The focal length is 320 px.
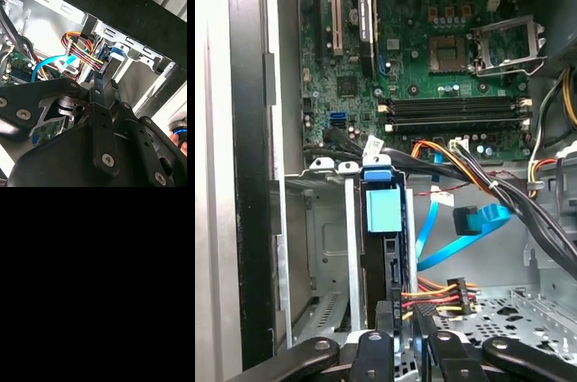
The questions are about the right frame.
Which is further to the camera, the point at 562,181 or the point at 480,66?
the point at 480,66

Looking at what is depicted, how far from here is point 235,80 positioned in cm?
18.0

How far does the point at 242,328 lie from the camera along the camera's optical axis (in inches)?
6.89

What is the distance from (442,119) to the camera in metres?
0.331

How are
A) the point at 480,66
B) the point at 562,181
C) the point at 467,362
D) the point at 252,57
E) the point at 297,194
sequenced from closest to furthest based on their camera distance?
the point at 467,362 → the point at 252,57 → the point at 562,181 → the point at 297,194 → the point at 480,66

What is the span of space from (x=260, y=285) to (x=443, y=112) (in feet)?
0.809

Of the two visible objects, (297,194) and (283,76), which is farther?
(297,194)

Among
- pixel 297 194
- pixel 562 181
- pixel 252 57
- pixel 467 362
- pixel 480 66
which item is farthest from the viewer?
pixel 480 66

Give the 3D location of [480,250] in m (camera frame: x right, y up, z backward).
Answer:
(0.107, -0.067, -0.354)

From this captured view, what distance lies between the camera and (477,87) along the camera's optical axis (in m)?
0.342

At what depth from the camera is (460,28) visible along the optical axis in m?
0.344

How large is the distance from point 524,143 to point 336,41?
0.741 ft

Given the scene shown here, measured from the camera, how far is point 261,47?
0.182 metres

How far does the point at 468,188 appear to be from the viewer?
35.7 cm

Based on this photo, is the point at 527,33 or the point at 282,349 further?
the point at 527,33

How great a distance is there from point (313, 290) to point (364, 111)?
20.2 centimetres

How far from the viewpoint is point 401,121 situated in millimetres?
330

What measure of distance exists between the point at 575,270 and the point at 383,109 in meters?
0.219

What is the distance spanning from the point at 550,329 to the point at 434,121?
0.217 metres

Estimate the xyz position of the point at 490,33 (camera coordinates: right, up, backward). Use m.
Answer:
(0.112, 0.169, -0.339)

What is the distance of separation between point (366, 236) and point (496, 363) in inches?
4.44

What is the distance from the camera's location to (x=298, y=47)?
340 mm

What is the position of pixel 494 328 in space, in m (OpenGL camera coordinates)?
(0.093, -0.117, -0.268)
